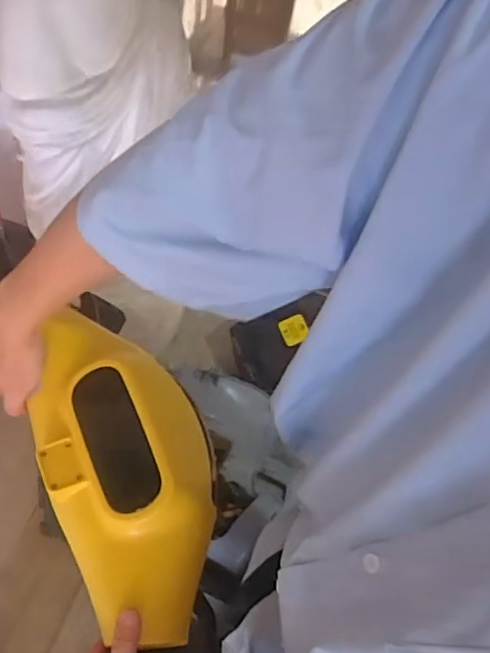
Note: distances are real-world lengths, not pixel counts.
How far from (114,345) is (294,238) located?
0.252m

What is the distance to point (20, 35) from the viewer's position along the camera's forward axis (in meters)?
1.122

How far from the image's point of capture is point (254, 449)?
1.557 metres

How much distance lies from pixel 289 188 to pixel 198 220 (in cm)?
6.7

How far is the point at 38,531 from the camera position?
1.365 m

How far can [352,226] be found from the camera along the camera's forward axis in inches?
15.26

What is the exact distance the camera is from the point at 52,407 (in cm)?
55.5

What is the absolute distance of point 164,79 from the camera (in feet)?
4.310

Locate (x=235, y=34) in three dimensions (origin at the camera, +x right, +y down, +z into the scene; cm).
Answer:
(-6.1, -75.0, 191.3)

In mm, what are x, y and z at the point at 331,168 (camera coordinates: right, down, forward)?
(41, -78, 373)

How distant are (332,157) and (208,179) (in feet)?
0.269

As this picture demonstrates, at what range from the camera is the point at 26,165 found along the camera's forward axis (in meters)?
1.311

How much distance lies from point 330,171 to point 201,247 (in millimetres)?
111

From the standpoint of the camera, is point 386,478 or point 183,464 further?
point 183,464

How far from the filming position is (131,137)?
1.263m

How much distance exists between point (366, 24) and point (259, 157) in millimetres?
77

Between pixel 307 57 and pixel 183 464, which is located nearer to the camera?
pixel 307 57

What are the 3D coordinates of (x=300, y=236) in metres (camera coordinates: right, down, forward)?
(0.029, -0.048, 0.405)

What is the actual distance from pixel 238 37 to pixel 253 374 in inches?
36.26

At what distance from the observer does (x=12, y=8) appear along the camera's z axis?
1.102m
